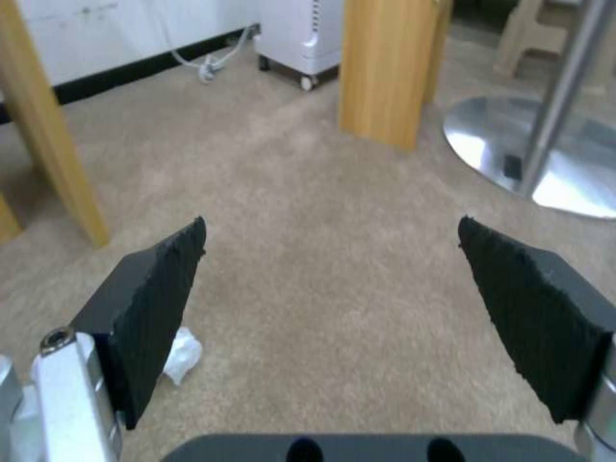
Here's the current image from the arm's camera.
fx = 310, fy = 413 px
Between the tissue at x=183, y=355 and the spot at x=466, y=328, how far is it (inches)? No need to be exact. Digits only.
18
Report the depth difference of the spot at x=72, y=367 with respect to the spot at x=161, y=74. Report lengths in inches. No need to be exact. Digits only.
-46
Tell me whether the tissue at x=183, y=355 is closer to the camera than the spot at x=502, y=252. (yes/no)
No.
